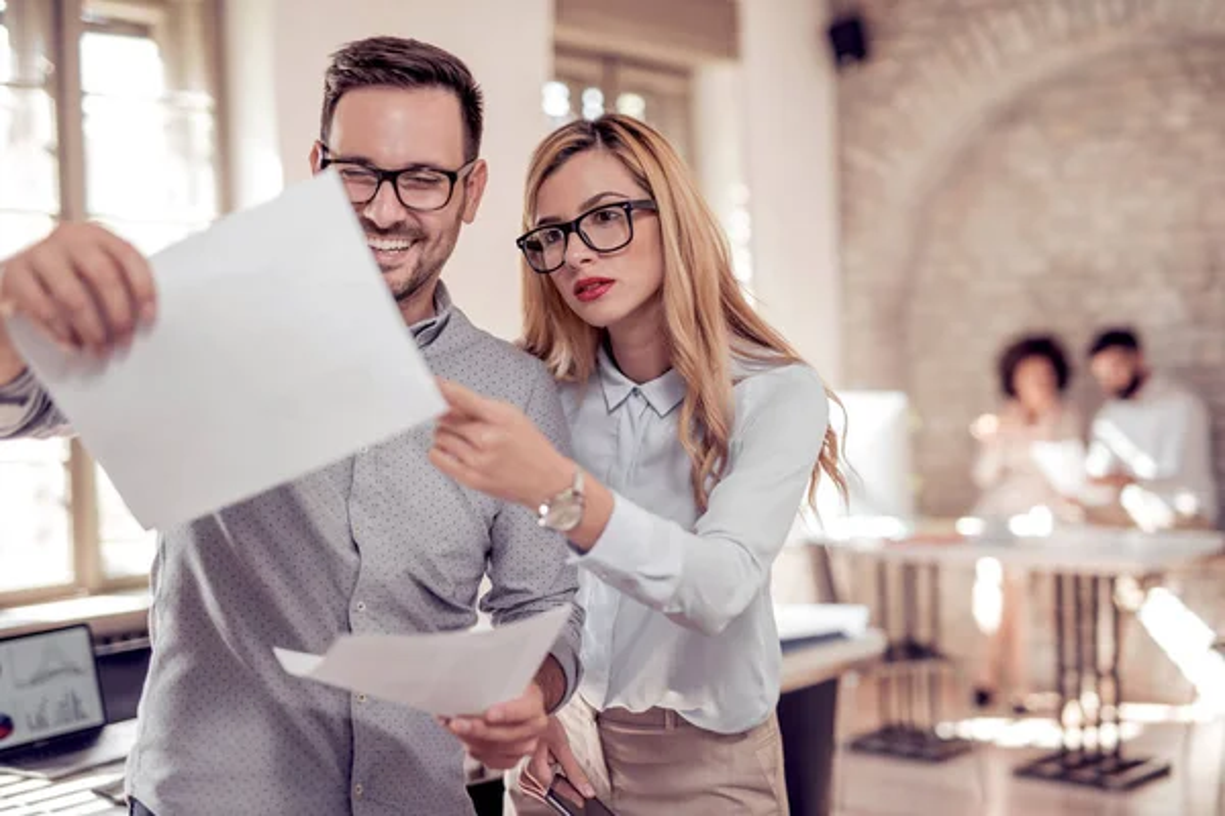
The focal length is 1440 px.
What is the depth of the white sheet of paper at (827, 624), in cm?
320.5
